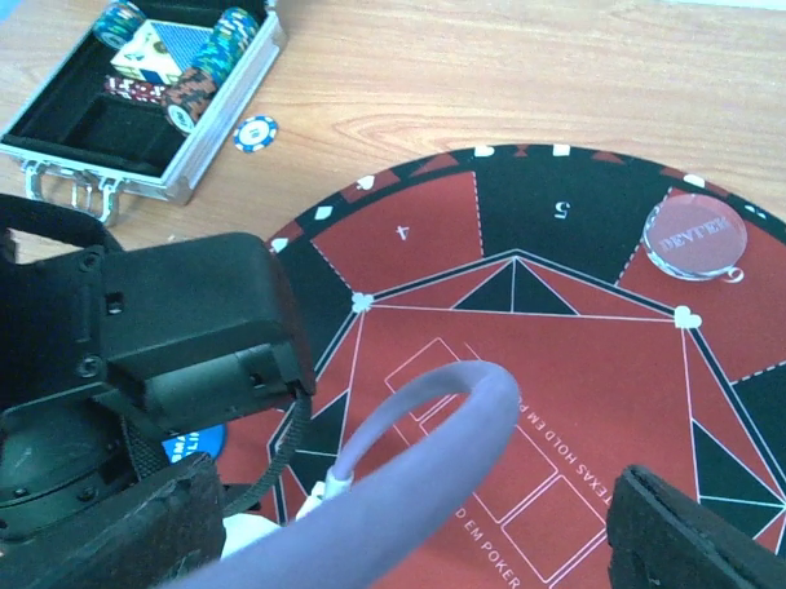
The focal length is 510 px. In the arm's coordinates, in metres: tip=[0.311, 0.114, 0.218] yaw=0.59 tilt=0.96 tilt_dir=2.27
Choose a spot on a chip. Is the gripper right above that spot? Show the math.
Chip: at (254, 134)
Spot straight below the gripper: (483, 533)
Gap right in the picture ~ -0.182 m
Gap up in the picture ~ 0.324 m
Picture right, in the arm's axes = (cos(yaw), sin(yaw)) = (cos(0.59), sin(0.59)) = (0.831, 0.556)
Picture up, in the arm's axes = (-sin(yaw), cos(yaw)) = (-0.556, 0.831)
Move = gap right * picture right + gap up * picture up = -0.182 * (0.831, 0.556) + 0.324 * (-0.556, 0.831) = (-0.331, 0.168) m
New position = tip + move = (0.311, 0.114) + (-0.331, 0.168) = (-0.020, 0.282) m
Length of the move = sqrt((-0.331)**2 + 0.168**2) = 0.371 m
Lined up (within 0.02 m)? 0.371 >= 0.02, so no
